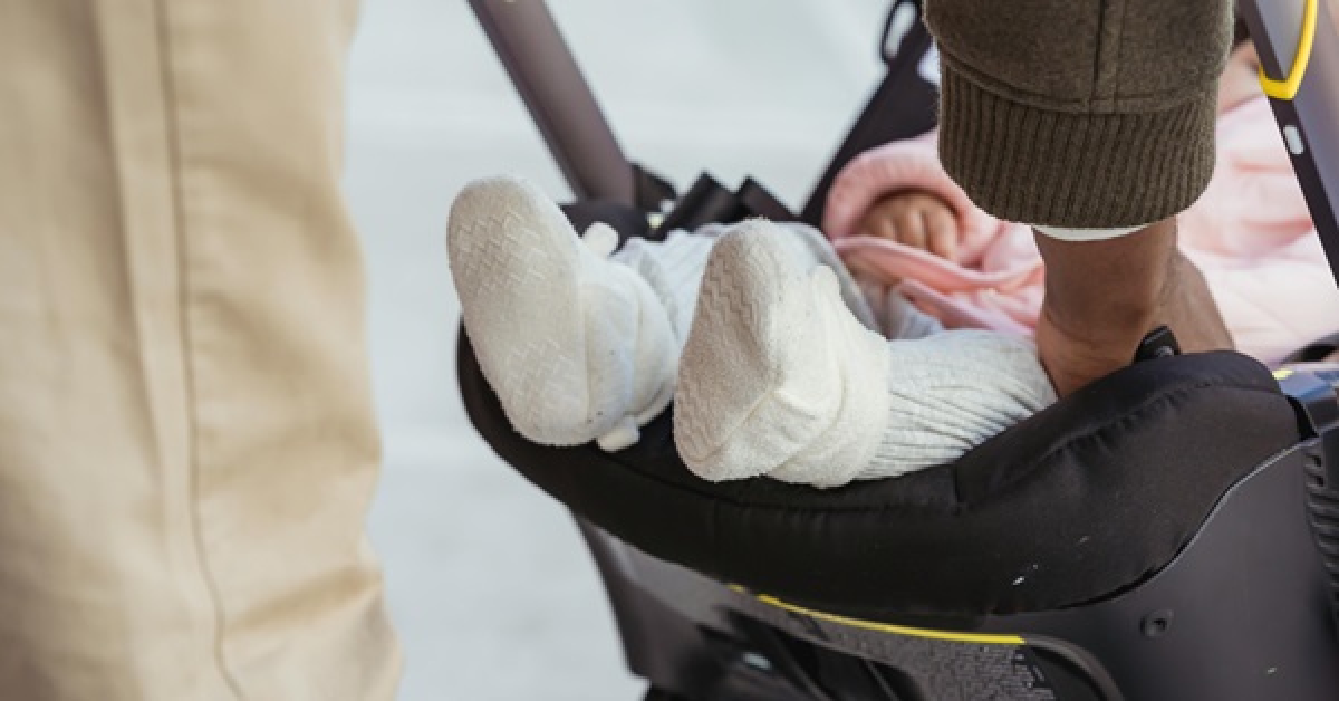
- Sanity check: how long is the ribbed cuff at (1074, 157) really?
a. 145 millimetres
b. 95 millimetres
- b
